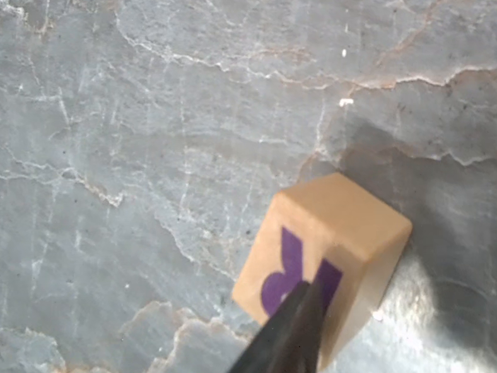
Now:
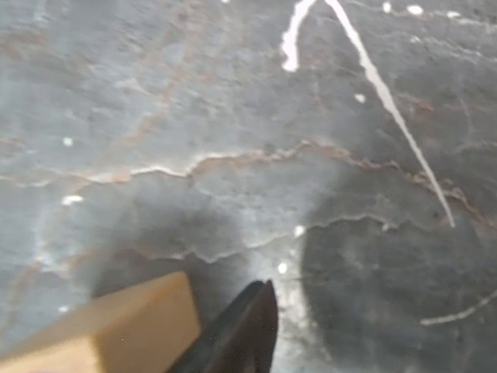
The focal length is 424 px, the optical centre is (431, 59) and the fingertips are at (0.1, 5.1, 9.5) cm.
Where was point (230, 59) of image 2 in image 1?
out of view
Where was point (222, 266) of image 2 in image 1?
[476, 169]
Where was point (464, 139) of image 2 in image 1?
out of view
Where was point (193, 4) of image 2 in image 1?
out of view
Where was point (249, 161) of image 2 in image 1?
out of view
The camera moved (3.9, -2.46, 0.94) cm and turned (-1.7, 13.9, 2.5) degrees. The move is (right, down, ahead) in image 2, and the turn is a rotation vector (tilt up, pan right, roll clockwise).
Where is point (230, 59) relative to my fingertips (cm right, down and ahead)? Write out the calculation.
Match in image 1: out of view, so can't triangulate
Depth ≈ 11.2 cm
Right of the camera = (x - centre x) × depth / focal length = (230 - 431) × 11.2 / 424 = -5.3 cm
Down from the camera = (y - centre y) × depth / focal length = (59 - 59) × 11.2 / 424 = 0.0 cm
Offset = (right, down, depth) - fingertips = (-5.3, 0.0, 11.2) - (0.1, 5.1, 9.5) = (-5.4, -5.1, 1.7) cm
Between the fingers? no
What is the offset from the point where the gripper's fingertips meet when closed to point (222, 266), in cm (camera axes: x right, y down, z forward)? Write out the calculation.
Match in image 1: (476, 169)
Lens distortion: small
With the camera's turn undone = (476, 169) rotated by (1.7, -13.9, -2.5) degrees = (377, 156)
Shift in x = 377 - 222 = 155 px
Pixels from centre = 377 - 431 = -54 px
Depth = (focal length × move right - pixels from centre × move ahead) / shift = (424 × 3.9 - (-54) × 0.94) / 155 = (1653.6 - (-50.76)) / 155 = 1704.36 / 155 = 11.0 cm
Right of the camera ≈ -5.4 cm
Down from the camera ≈ 5.0 cm
Offset = (right, down, depth) - fingertips = (-5.4, 5.0, 11.0) - (0.1, 5.1, 9.5) = (-5.5, -0.1, 1.5) cm
Between the fingers? no
